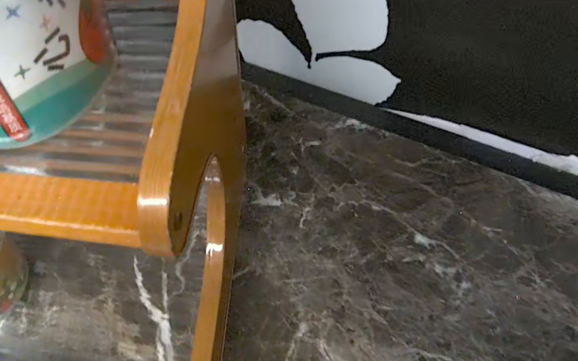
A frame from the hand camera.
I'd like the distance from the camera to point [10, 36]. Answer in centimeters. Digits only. 15.0
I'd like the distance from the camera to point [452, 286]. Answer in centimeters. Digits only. 32.8
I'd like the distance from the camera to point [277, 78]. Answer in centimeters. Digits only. 44.5
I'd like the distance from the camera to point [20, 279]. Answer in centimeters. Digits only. 29.1
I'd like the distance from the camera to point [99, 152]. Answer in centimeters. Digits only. 18.3
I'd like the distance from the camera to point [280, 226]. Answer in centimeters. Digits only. 34.4
